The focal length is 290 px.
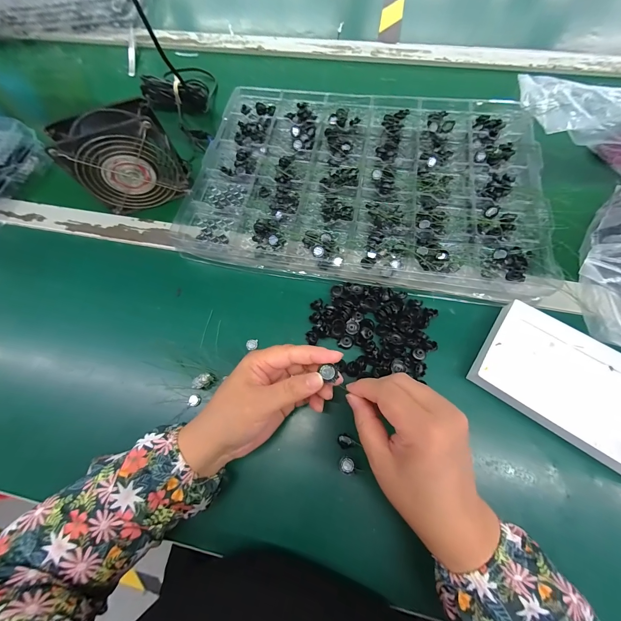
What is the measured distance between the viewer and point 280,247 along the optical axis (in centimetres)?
35.4

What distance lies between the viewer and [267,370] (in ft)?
0.781

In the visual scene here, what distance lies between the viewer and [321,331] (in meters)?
0.321

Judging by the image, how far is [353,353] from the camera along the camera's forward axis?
0.325m

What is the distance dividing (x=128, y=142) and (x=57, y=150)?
0.072 meters

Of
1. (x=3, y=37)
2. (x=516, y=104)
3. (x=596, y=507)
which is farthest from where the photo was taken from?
(x=3, y=37)

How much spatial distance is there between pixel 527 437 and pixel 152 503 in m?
0.338

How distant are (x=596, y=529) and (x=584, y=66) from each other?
0.675 meters

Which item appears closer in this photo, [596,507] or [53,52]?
[596,507]

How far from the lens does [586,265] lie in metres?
0.242

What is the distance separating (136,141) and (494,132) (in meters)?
0.472

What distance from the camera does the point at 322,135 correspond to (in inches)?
16.59

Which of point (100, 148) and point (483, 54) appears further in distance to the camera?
point (483, 54)

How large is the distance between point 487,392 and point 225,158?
17.80 inches

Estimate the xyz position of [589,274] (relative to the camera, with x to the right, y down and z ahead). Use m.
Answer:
(0.232, -0.030, 0.239)

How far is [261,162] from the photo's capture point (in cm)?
40.9

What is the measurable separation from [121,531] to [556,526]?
0.370 meters

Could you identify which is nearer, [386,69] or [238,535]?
[238,535]

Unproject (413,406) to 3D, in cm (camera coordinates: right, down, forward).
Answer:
(6.9, 6.5, 19.2)

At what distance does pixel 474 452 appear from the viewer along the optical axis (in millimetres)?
284

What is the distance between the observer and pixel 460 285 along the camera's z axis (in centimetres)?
33.6

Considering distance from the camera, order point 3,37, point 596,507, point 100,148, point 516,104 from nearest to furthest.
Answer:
1. point 596,507
2. point 100,148
3. point 516,104
4. point 3,37

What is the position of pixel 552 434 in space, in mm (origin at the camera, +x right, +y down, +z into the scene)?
(234, 120, 279)
